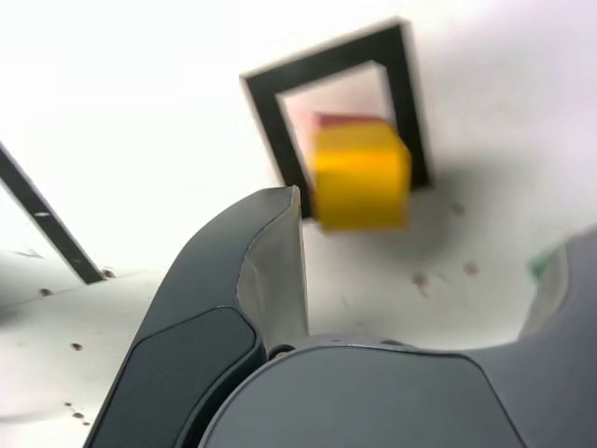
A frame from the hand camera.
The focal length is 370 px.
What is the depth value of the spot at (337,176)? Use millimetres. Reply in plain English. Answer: The depth of the spot at (337,176) is 158 millimetres.
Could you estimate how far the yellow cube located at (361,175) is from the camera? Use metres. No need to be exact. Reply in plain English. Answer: Looking through the camera, the yellow cube located at (361,175) is about 0.16 metres away.
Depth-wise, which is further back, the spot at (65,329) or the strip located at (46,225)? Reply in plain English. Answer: Of the spot at (65,329) and the strip located at (46,225), the one farther from the camera is the spot at (65,329).
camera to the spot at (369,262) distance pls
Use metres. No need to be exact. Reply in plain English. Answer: Seen from the camera, the spot at (369,262) lies at a depth of 0.28 metres.
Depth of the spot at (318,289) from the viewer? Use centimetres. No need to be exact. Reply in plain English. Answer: The spot at (318,289) lies at roughly 29 centimetres from the camera.
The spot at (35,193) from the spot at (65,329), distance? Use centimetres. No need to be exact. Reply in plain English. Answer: The straight-line distance between the spot at (35,193) and the spot at (65,329) is 14 centimetres.
